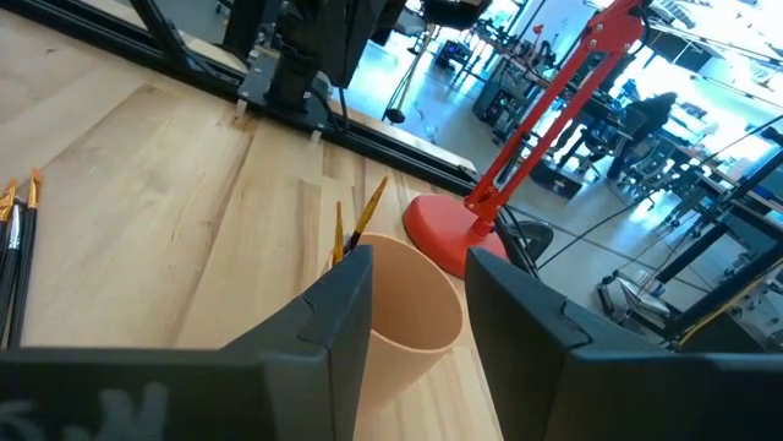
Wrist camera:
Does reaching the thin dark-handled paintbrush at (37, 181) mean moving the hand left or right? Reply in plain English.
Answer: To grasp the thin dark-handled paintbrush at (37, 181), the jaws have to slide left.
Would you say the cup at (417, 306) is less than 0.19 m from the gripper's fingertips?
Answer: Yes.
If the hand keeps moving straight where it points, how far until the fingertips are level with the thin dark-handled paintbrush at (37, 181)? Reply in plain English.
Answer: The along-axis distance from the fingertips to the thin dark-handled paintbrush at (37, 181) works out to 192 mm.
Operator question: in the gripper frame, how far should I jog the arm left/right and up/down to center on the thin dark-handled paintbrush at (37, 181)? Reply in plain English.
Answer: The in-plane displacement from the gripper axis to the thin dark-handled paintbrush at (37, 181) amounts to 276 mm to the left and 20 mm down.
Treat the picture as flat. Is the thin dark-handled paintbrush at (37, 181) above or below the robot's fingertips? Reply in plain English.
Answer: The thin dark-handled paintbrush at (37, 181) appears above the robot's fingertips in the picture.
